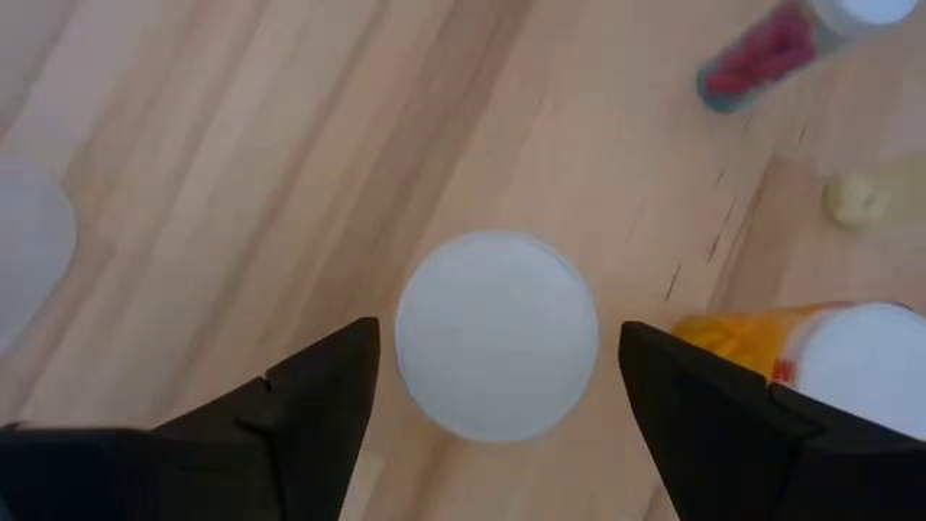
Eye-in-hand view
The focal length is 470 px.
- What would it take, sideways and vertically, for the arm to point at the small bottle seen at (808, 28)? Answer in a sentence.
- You'd go 3.6 inches to the right and 2.9 inches up.
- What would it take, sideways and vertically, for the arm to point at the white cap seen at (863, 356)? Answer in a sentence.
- You'd go 3.3 inches to the right and 0.1 inches down.
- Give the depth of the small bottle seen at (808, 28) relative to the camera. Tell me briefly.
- About 5.4 inches.
